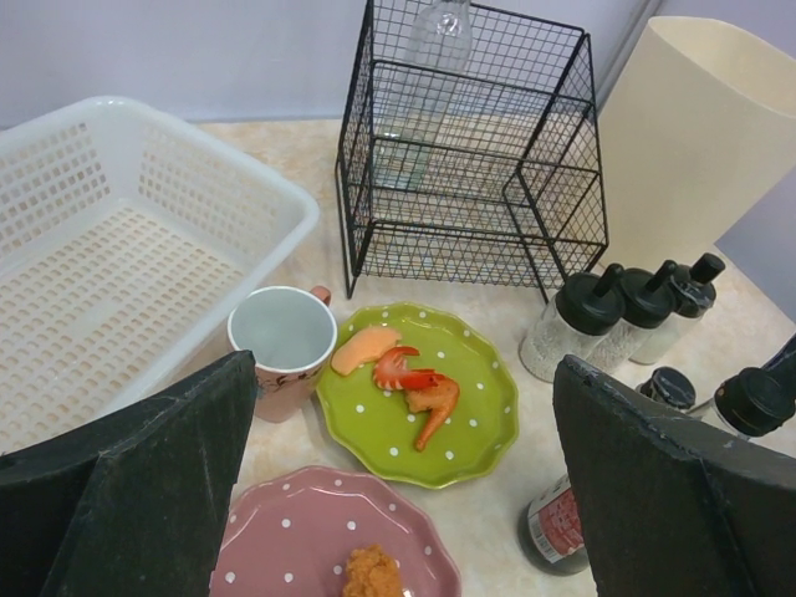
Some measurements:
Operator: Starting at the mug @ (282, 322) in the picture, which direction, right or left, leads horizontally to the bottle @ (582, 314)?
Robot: right
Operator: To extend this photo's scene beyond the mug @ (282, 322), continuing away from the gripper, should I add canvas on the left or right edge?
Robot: left
